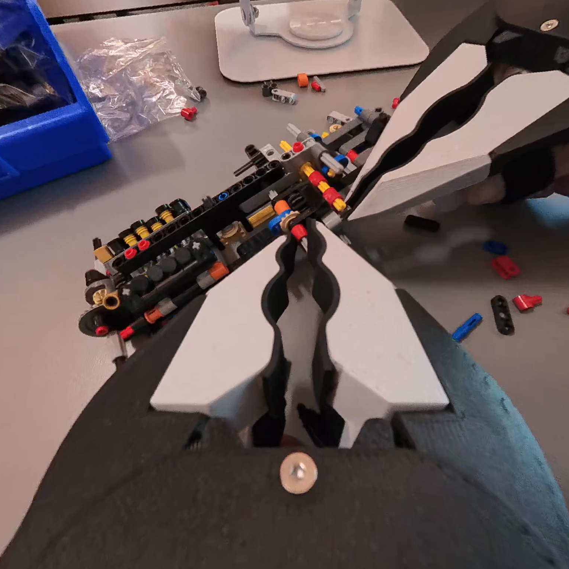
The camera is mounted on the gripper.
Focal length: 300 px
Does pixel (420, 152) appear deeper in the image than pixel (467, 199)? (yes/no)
no

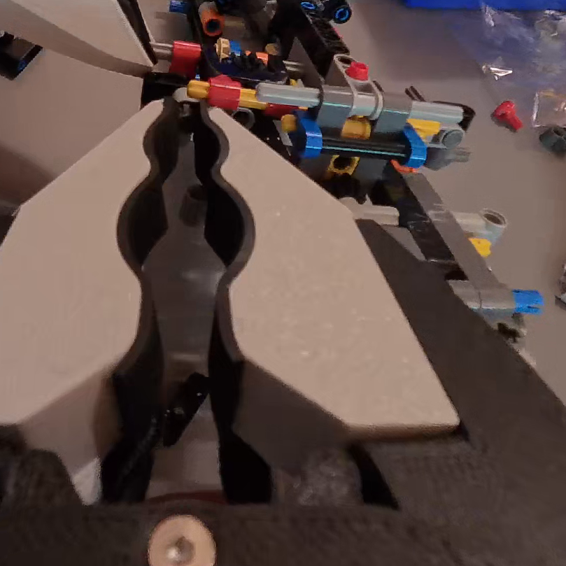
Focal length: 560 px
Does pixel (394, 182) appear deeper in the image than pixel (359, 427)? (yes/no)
yes

